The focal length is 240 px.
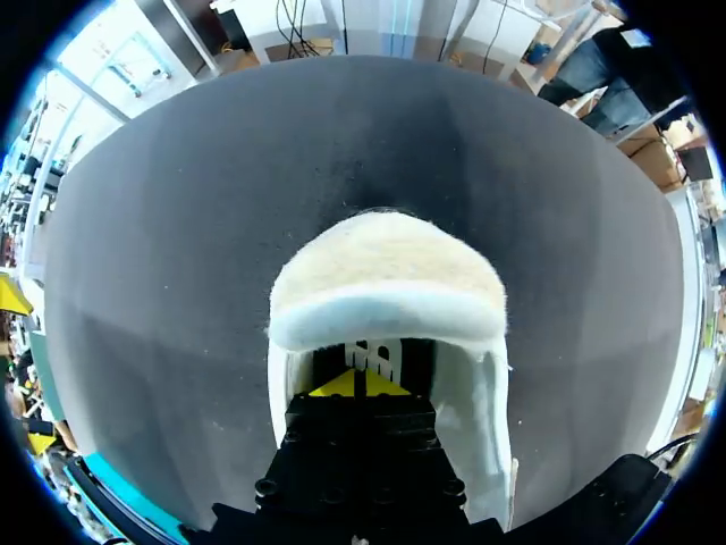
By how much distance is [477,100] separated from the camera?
0.16 metres

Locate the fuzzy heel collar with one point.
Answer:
[385,285]

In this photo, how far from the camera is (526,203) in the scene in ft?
0.51

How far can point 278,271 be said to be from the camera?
155mm

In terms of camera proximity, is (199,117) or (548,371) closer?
(548,371)

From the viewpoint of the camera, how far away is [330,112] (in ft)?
0.53

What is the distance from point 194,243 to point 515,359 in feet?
0.88

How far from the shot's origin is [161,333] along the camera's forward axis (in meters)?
0.15

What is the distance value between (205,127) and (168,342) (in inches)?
8.09

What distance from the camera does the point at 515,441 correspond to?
0.468ft

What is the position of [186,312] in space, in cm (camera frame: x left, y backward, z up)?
(14.1, -15.5, -2.8)

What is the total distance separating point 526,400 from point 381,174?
214 millimetres

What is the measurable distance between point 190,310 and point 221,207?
0.281 feet

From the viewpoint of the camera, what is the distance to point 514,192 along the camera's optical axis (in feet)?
0.51

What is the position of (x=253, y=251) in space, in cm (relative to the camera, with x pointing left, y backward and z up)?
(7.6, -15.6, 1.9)

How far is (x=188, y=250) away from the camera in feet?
0.52
